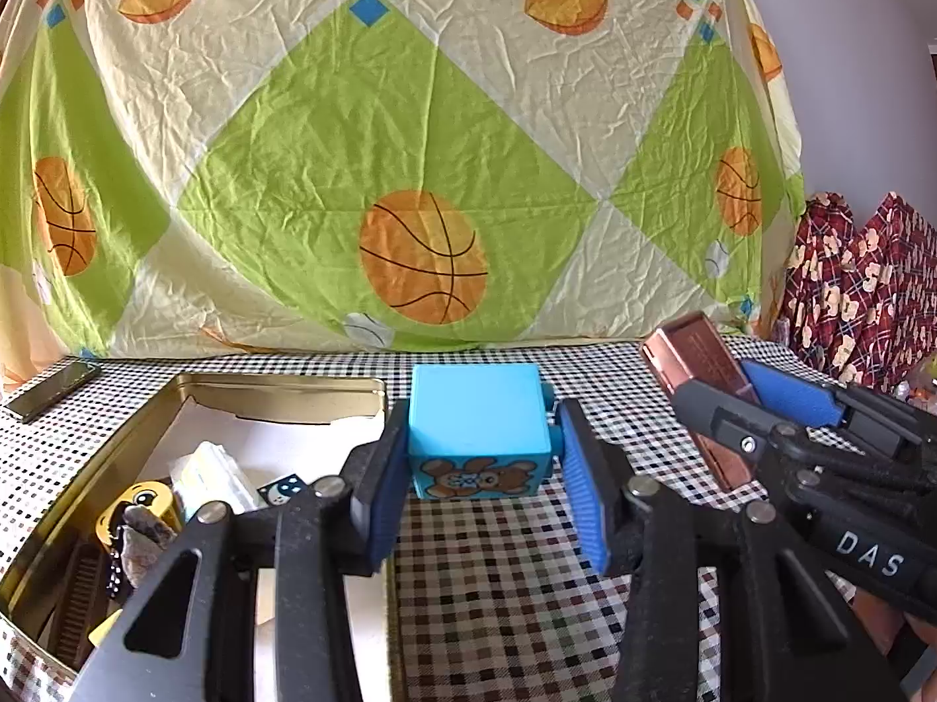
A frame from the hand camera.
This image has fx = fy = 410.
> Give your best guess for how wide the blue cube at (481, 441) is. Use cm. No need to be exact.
4 centimetres.
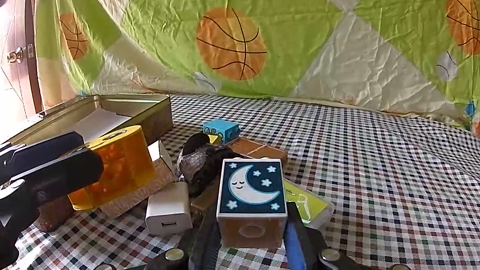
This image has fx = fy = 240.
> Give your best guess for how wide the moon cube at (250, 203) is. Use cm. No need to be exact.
3 centimetres.
